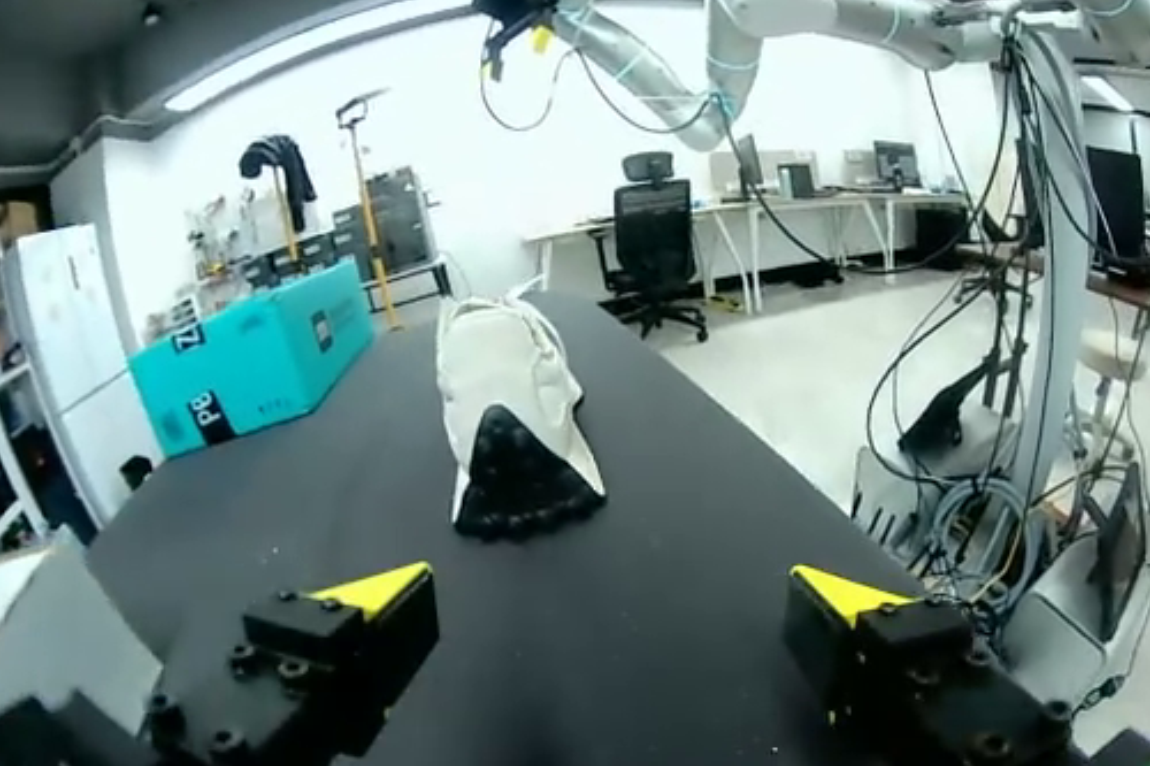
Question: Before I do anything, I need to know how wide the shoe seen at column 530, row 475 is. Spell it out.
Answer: seventy-two millimetres

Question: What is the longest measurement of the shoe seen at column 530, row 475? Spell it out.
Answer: one hundred twenty-eight millimetres

